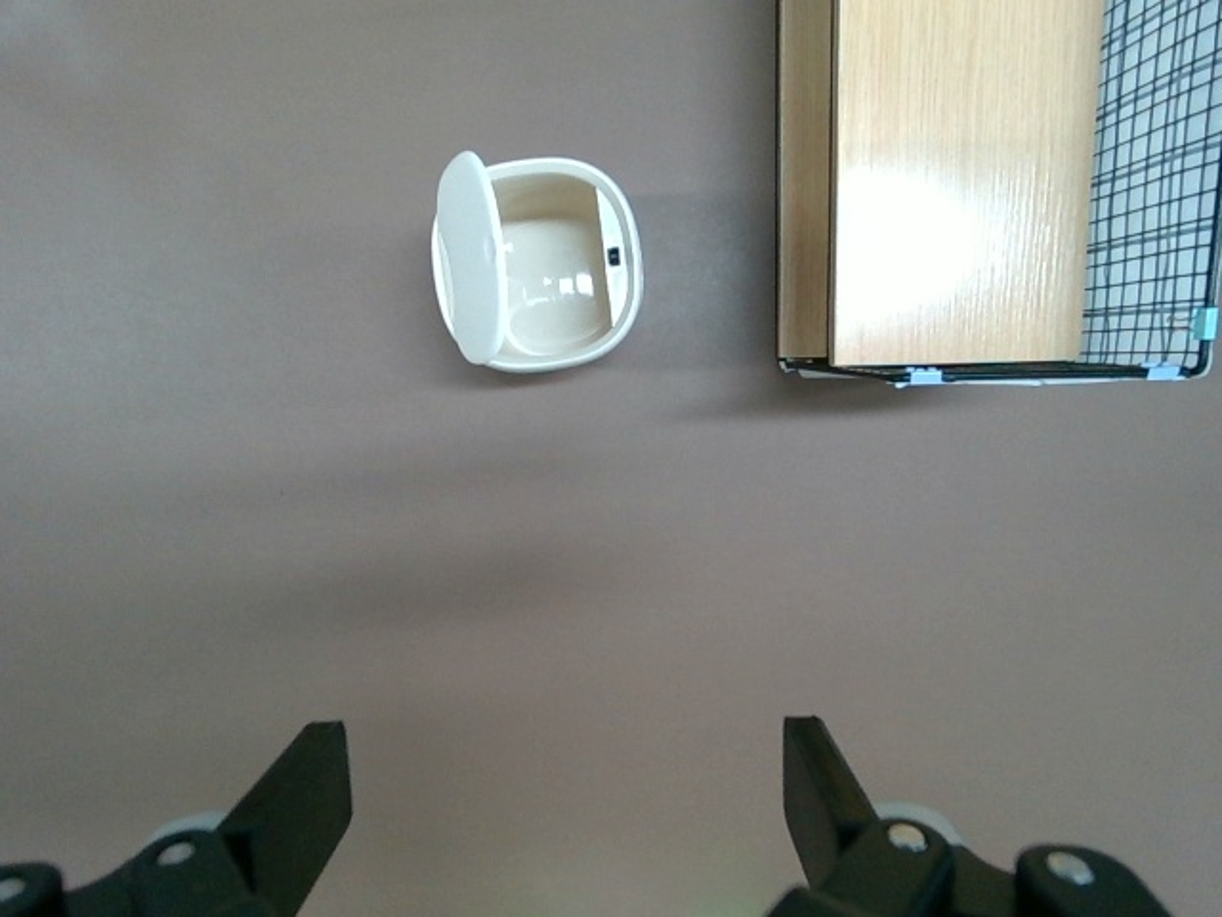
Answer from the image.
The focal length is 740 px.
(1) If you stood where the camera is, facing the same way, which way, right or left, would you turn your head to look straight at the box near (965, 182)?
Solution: Right.
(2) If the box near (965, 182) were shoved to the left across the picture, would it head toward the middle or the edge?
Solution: The middle.
